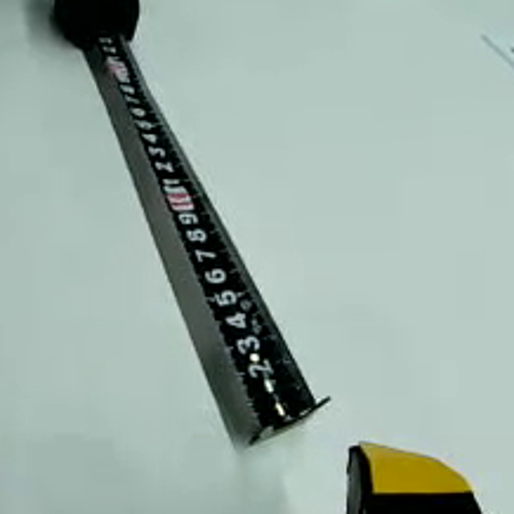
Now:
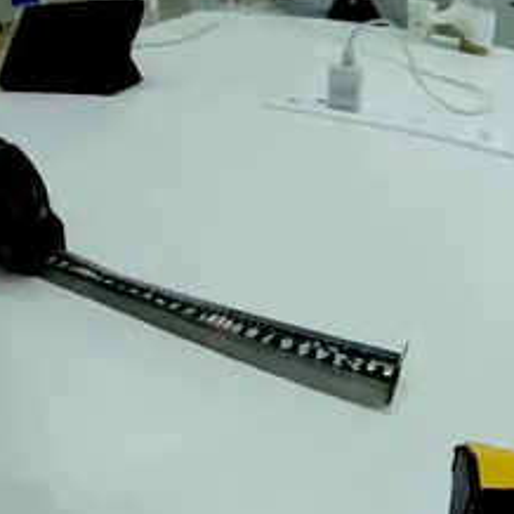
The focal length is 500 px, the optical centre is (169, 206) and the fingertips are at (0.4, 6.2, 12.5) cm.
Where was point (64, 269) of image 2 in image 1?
[105, 55]
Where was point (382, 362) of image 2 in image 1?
[287, 394]
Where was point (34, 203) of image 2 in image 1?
out of view
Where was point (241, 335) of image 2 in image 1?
[183, 230]
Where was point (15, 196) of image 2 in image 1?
out of view
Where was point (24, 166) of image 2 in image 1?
out of view
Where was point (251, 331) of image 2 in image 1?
[197, 232]
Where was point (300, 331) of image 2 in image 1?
[243, 276]
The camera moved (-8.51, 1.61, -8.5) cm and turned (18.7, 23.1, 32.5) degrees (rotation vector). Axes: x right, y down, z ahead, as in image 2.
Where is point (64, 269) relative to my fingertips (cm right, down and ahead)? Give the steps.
Same point in image 1: (105, 55)
Lens distortion: small
Corrected for the turn = (105, 55) rotated by (-18.7, -23.1, -32.5) degrees = (-146, 333)
Parallax in x = -146 - 64 = -210 px
Pixels from centre = -146 - 169 = -315 px
Depth = (focal length × move right - pixels from centre × move ahead) / parallax = (500 × (-8.51) - (-315) × (-8.5)) / (-210) = (-4255 - 2677.5) / (-210) = -6932.5 / (-210) = 33.0 cm
Right of the camera ≈ -7.1 cm
Down from the camera ≈ 4.3 cm
Offset = (right, down, depth) - fingertips = (-7.1, 4.3, 33.0) - (0.4, 6.2, 12.5) = (-7.5, -1.9, 20.5) cm
Between the fingers? no
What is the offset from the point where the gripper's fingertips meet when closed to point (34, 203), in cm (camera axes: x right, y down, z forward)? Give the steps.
Same point in image 1: out of view, so can't triangulate
Depth ≈ 32.5 cm
Right of the camera ≈ -9.0 cm
Down from the camera ≈ -0.2 cm
Offset = (right, down, depth) - fingertips = (-9.0, -0.2, 32.5) - (0.4, 6.2, 12.5) = (-9.4, -6.4, 20.0) cm
Between the fingers? no
